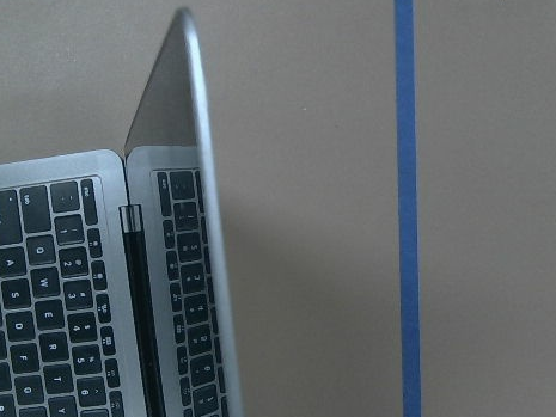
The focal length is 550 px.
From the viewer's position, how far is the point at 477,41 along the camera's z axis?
1.048ft

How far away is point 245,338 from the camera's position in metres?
0.320

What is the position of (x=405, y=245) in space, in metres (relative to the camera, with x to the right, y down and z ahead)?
(0.072, 0.021, 0.320)

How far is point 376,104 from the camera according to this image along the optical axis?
320 mm

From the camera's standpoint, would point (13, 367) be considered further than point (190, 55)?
Yes

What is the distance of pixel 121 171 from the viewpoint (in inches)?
12.23

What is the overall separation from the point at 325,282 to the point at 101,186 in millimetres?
140

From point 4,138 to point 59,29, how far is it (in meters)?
0.072

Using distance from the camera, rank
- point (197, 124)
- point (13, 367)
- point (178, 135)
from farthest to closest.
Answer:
point (13, 367) > point (178, 135) > point (197, 124)

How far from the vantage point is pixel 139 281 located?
30.6cm

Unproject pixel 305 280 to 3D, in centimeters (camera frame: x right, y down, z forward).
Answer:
(1.6, 4.2, 32.1)

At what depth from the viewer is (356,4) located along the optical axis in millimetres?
321

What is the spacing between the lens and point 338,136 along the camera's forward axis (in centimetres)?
32.1

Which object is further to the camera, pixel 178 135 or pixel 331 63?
pixel 331 63

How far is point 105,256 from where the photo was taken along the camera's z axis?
309mm

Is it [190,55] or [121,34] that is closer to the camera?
[190,55]

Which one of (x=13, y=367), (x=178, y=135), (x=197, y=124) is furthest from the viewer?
(x=13, y=367)

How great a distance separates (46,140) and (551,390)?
12.72 inches

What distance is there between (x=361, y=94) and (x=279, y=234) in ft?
0.301

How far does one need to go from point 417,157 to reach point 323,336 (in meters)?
0.115

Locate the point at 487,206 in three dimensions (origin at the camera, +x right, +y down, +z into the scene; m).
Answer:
(0.116, -0.001, 0.318)

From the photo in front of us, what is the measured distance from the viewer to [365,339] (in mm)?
319

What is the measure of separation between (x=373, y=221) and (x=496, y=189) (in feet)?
0.228
